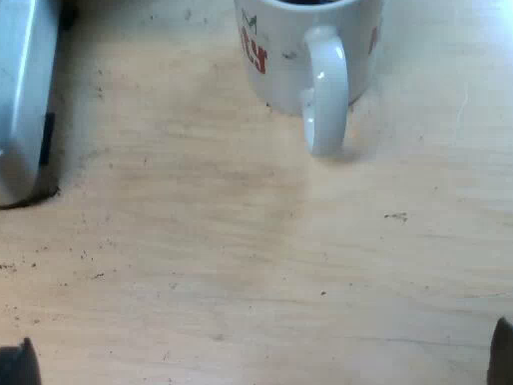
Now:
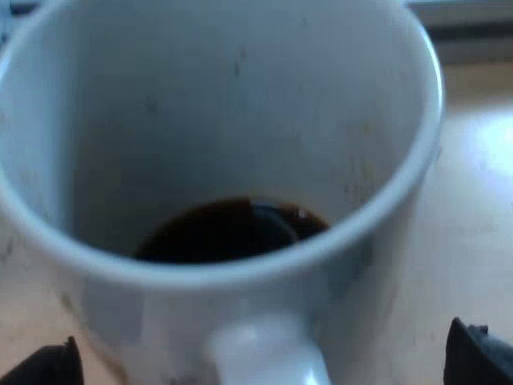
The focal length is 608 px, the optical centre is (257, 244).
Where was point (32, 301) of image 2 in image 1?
[203, 41]
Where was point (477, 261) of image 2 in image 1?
[430, 35]
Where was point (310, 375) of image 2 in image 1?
[338, 47]
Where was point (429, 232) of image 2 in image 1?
[409, 18]
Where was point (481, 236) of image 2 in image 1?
[436, 22]
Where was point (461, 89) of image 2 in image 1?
out of view
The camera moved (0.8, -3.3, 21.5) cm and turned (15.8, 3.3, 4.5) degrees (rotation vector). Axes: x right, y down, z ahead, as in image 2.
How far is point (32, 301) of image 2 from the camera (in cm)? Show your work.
In image 1: (203, 41)
Lens distortion: small
Corrected for the turn = (203, 41) rotated by (-15.8, -3.3, -4.5) degrees = (162, 221)
Shift in x = 162 - 32 = 130 px
Pixels from centre = 162 - 257 = -95 px
Depth = (focal length * move right - pixels from centre * move ahead) / shift = (608 * 0.8 - (-95) * 21.5) / 130 = (486.4 - (-2042.5)) / 130 = 2528.9 / 130 = 19.5 cm
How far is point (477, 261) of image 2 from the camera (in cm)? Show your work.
In image 1: (430, 35)
Lens distortion: small
Corrected for the turn = (430, 35) rotated by (-15.8, -3.3, -4.5) degrees = (375, 201)
Shift in x = 375 - 477 = -102 px
Pixels from centre = 375 - 257 = 118 px
Depth = (focal length * move right - pixels from centre * move ahead) / shift = (608 * 0.8 - 118 * 21.5) / (-102) = (486.4 - 2537) / (-102) = -2050.6 / (-102) = 20.1 cm
